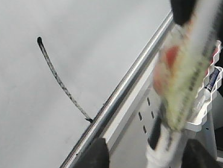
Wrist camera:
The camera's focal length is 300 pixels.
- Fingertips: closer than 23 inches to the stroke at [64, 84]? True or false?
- True
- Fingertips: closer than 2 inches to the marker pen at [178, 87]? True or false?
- True
